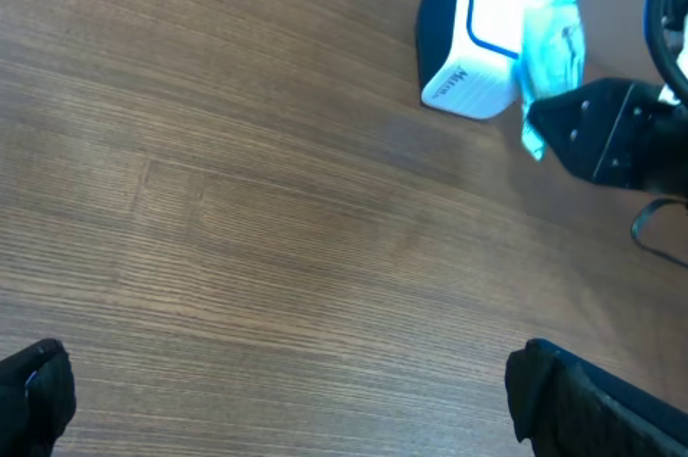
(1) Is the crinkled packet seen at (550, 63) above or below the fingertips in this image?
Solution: above
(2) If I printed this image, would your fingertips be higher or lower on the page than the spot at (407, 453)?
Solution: higher
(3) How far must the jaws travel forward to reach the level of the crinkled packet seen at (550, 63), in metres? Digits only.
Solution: 0.296
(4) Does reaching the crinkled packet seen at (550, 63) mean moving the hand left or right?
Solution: right
